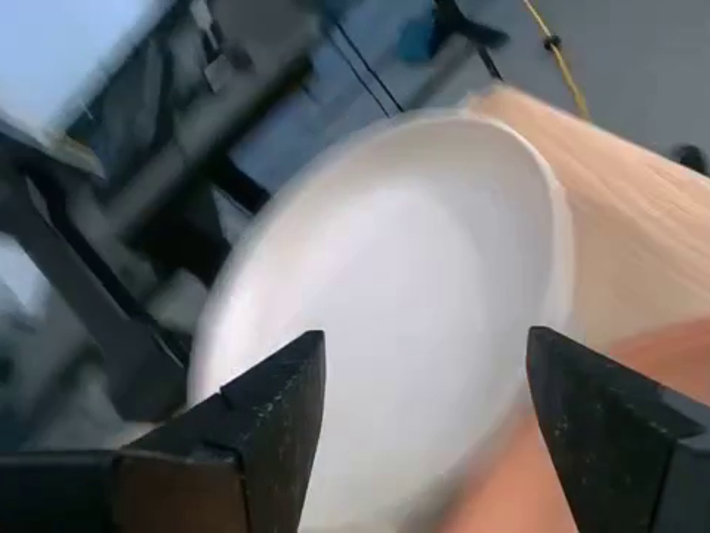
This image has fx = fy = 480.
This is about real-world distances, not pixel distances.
Going straight from pixel (52, 273) to pixel (586, 400) covers 52 centimetres.
Of pixel (52, 273) and pixel (678, 456), the one sitting further away is pixel (52, 273).
From the camera's viewpoint, the farther of pixel (555, 280) and pixel (586, 400) is pixel (555, 280).
Taking depth into account, pixel (574, 427) and pixel (555, 280) are 12 centimetres apart.
Seen from the camera, pixel (357, 242) lies at a depth of 27 centimetres.
Measured in 3D, the distance from pixel (383, 196) to pixel (357, 242) is 3 centimetres.
